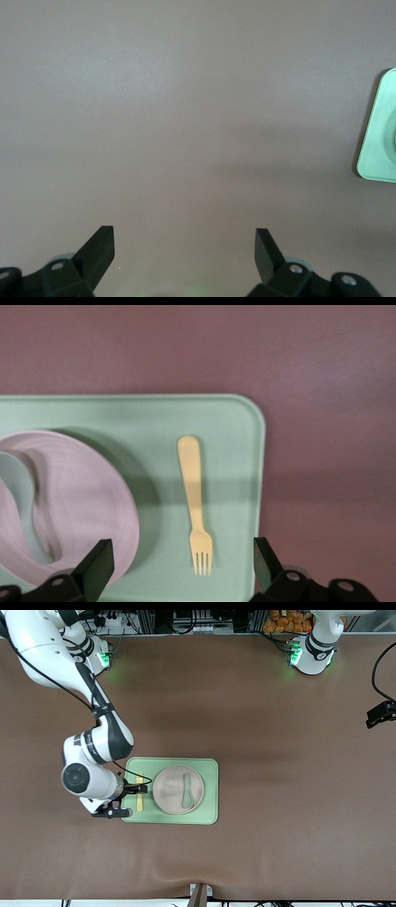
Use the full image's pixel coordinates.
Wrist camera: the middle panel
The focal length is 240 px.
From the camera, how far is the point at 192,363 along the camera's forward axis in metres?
0.23

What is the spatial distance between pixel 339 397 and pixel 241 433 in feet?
0.32

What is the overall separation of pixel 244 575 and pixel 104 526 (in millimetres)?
175

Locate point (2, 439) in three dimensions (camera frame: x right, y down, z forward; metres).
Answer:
(-0.201, -0.015, 0.242)

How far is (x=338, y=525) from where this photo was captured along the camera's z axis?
256 millimetres

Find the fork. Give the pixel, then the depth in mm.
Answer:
(193,497), 259 mm

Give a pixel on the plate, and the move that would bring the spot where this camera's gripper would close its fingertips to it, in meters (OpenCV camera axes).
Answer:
[80,510], offset (-0.129, 0.006, 0.116)

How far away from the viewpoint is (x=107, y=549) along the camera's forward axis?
0.456 ft

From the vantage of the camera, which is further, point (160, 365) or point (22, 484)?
point (22, 484)

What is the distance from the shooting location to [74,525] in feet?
0.94

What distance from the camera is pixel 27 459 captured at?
0.27 metres

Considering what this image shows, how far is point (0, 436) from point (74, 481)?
0.10 meters

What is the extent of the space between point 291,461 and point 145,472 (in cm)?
15.5

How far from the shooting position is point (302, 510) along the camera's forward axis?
10.10 inches

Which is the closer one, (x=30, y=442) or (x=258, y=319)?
(x=258, y=319)

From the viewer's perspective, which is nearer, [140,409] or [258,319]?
[258,319]

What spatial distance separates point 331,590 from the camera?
0.311 feet

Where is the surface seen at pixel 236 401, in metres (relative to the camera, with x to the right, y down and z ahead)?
(0.036, -0.051, 0.233)

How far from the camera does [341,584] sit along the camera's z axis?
0.315ft
